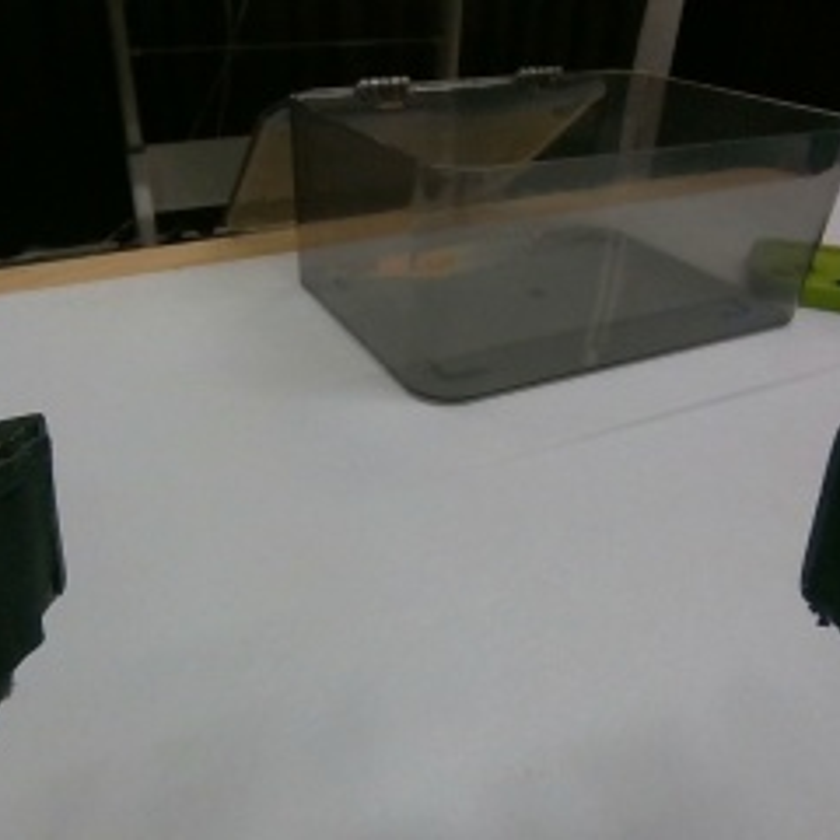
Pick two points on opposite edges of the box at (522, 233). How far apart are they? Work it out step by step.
Real size ≈ 25.5 cm
Edge pixels: (301, 248), (828, 213)
Size in pixels = √((828 − 301)² + (248 − 213)²) = 528 px
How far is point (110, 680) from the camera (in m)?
0.203
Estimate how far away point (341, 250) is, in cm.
36.2
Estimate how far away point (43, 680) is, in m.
0.203
